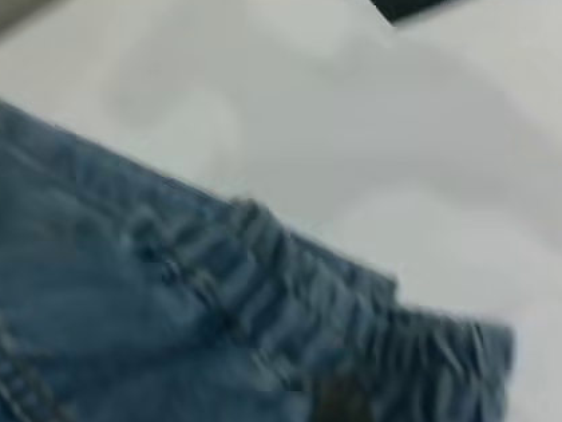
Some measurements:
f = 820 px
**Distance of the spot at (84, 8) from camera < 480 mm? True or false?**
true

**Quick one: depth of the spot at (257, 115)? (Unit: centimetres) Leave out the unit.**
38

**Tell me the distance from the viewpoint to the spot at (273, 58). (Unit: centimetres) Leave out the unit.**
40

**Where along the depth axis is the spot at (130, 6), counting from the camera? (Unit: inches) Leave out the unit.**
15

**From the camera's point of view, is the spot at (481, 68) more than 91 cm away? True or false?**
false

